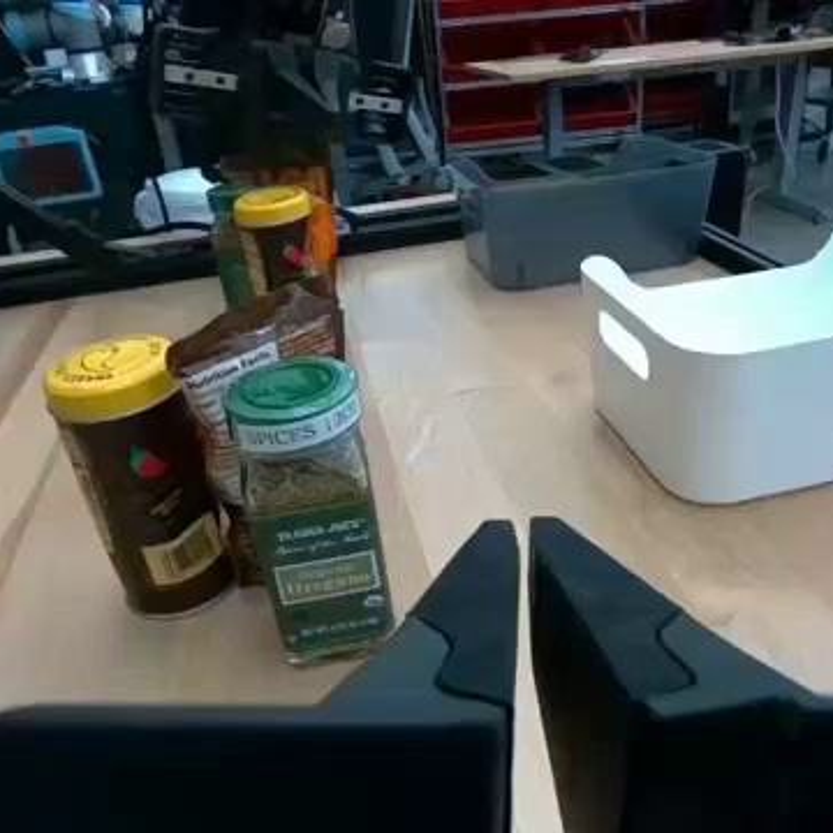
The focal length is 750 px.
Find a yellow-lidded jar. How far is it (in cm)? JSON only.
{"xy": [114, 401], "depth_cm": 25.8}
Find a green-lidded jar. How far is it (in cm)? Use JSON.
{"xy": [295, 401], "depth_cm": 23.5}
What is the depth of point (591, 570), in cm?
8.6
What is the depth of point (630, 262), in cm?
60.1
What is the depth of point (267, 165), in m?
0.541
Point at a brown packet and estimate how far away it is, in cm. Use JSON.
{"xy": [285, 325], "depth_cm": 28.4}
